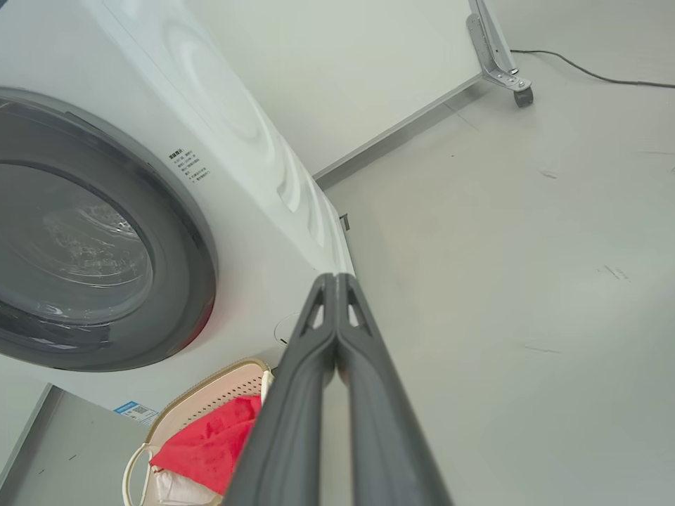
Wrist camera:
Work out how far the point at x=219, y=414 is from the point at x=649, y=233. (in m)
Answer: 0.792 m
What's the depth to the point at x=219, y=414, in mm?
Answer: 614 mm
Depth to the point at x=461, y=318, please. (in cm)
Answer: 61.7 cm
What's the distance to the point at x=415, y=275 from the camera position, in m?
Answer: 0.752 m
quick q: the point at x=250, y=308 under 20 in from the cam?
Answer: no
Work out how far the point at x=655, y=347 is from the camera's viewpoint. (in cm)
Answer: 43.7 cm
